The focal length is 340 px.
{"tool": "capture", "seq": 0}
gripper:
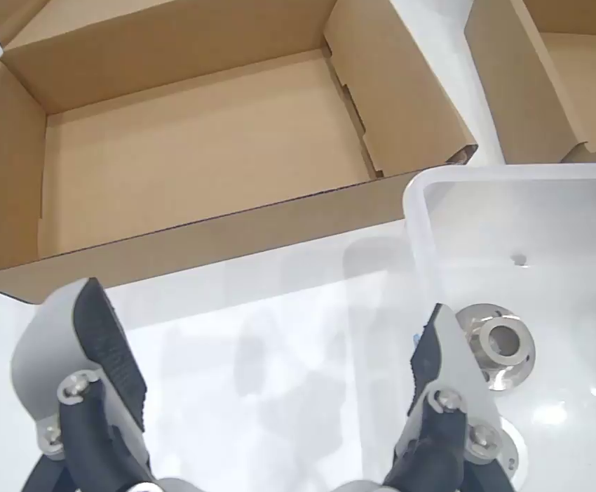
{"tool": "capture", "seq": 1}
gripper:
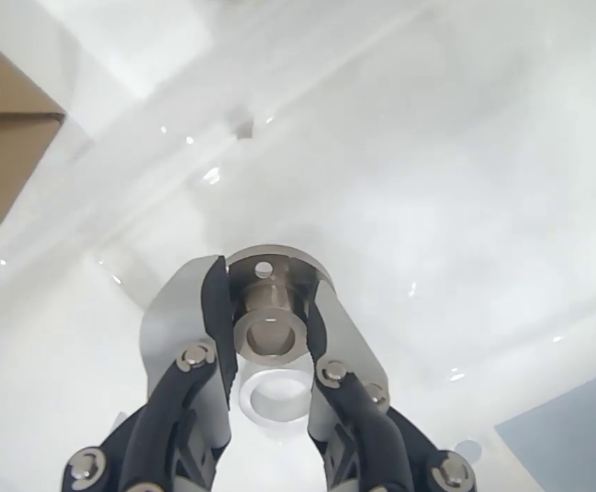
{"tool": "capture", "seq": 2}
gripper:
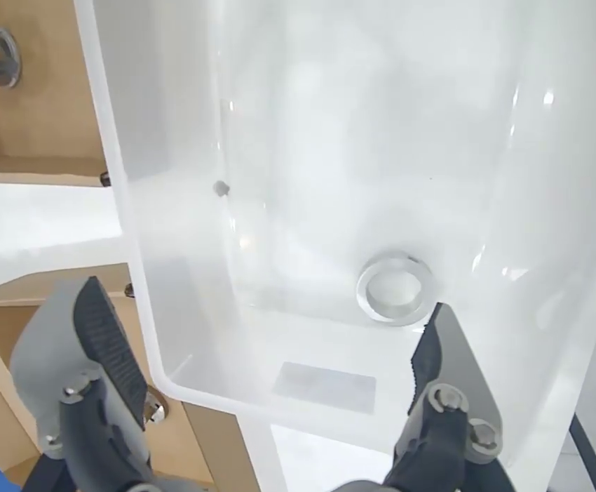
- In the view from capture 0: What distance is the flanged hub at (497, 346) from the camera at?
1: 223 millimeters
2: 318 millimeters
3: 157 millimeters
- 1
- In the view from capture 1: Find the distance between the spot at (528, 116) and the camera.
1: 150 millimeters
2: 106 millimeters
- 1
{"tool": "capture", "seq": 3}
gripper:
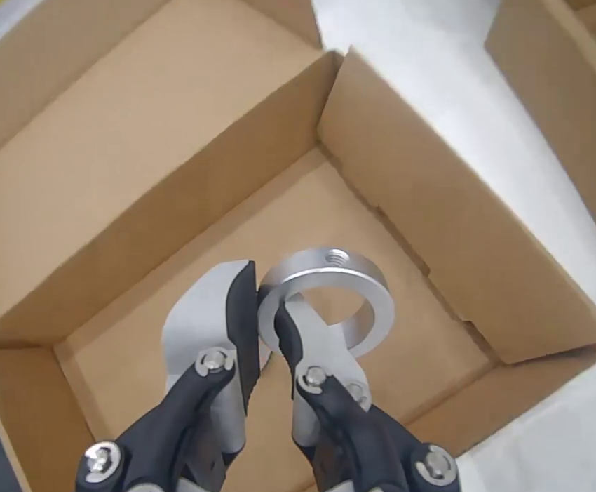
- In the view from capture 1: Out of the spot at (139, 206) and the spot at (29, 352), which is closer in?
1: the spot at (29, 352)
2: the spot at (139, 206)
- 2
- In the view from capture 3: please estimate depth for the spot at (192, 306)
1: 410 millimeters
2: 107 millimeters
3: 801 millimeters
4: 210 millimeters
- 2
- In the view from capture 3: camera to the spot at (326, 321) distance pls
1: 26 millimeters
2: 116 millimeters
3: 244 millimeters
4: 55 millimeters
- 3
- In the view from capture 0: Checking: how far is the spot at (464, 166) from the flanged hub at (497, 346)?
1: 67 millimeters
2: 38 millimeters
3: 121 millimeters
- 3
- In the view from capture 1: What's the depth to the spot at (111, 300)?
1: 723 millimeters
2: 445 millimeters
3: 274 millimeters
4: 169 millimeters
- 4
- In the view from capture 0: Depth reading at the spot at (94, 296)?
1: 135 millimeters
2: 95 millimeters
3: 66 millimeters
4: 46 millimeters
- 2
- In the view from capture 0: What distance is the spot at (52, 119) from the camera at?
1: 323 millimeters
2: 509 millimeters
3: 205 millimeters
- 1
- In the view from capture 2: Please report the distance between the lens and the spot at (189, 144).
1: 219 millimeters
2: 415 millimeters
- 1
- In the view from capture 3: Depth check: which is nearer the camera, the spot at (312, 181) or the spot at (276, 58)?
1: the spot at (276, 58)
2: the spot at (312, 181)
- 1
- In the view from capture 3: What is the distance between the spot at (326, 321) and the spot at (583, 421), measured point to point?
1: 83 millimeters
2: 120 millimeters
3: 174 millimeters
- 3
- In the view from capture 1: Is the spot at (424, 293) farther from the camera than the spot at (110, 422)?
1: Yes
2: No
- 2
